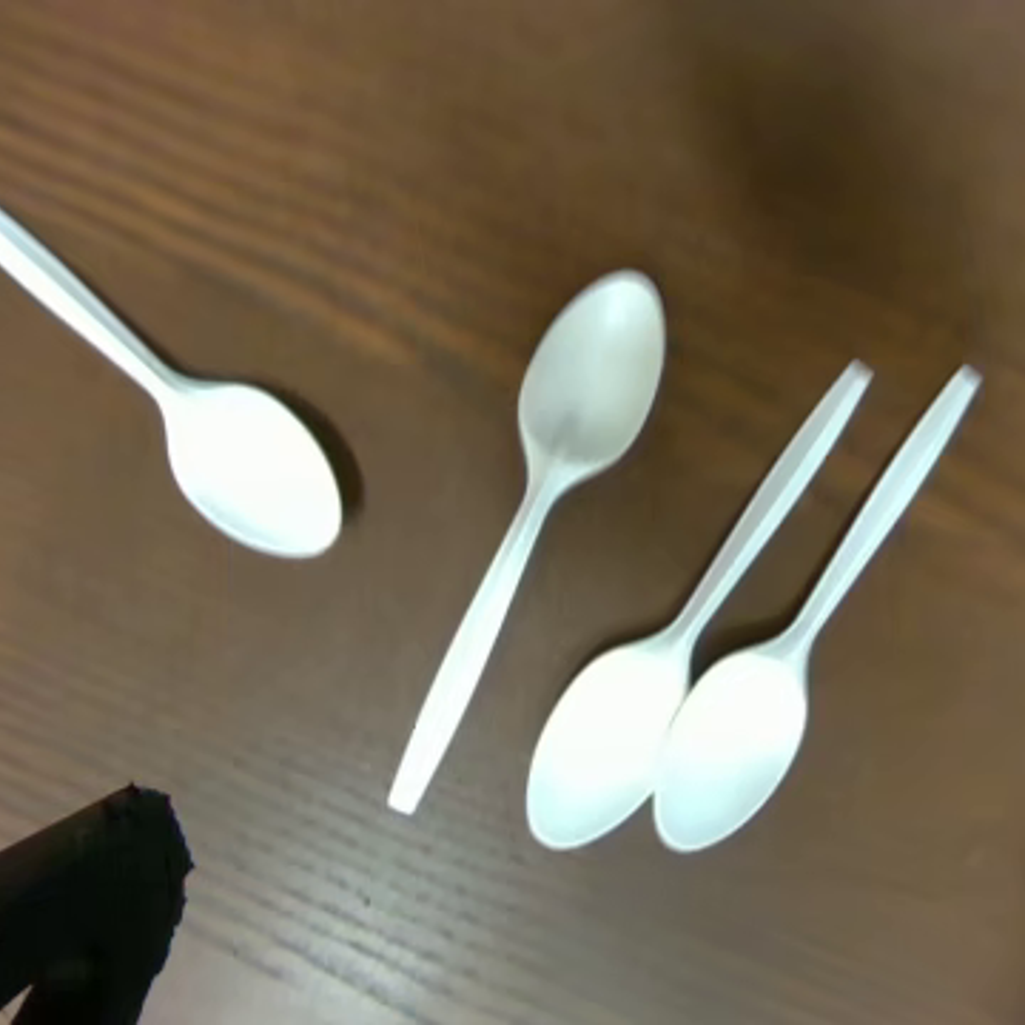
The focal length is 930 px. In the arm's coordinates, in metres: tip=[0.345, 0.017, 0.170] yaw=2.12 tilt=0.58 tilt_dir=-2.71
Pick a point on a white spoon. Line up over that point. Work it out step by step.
White spoon: pixel (741, 724)
Where the gripper would land: (555, 705)
Offset right in the picture ≈ 0.053 m
Offset up in the picture ≈ -0.005 m
Picture right, in the arm's axes = (cos(yaw), sin(yaw)) = (cos(2.12), sin(2.12)) = (-0.522, 0.853)
Picture up, in the arm's axes = (-sin(yaw), cos(yaw)) = (-0.853, -0.522)
Move = offset right × picture right + offset up × picture up = 0.053 × (-0.522, 0.853) + (-0.005) × (-0.853, -0.522) = (-0.023, 0.048) m
Goal = tip + move = (0.345, 0.017) + (-0.023, 0.048) = (0.322, 0.065) m
Length of the move = √((-0.023)² + 0.048²) = 0.053 m
Lined up before the move (within 0.02 m)? 0.053 ≥ 0.02, so no
